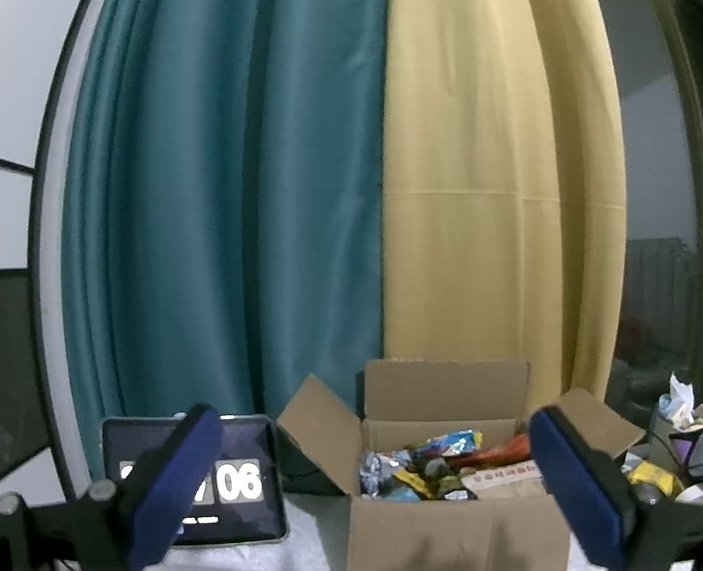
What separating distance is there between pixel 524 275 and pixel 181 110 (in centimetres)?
54.8

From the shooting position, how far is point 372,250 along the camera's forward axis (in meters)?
0.577

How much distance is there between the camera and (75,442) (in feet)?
1.434

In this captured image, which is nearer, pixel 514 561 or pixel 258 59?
pixel 514 561

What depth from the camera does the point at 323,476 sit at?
1.857 feet

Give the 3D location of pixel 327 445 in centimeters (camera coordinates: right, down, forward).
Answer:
(-3.0, 19.1, 43.9)

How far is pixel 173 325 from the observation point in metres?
0.517

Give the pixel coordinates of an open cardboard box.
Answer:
[453,545]

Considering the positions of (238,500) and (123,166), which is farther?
(123,166)

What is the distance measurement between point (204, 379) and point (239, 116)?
0.379 meters

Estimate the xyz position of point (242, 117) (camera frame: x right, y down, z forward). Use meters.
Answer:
(-0.155, -0.236, 0.494)

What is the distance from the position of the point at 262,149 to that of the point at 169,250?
189mm

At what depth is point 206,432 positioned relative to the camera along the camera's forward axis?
97 mm

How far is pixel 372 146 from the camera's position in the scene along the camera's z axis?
56.1 centimetres

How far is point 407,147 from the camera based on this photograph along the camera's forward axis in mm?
534

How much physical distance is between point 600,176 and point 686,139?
0.919 m

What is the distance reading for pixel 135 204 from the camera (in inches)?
19.33
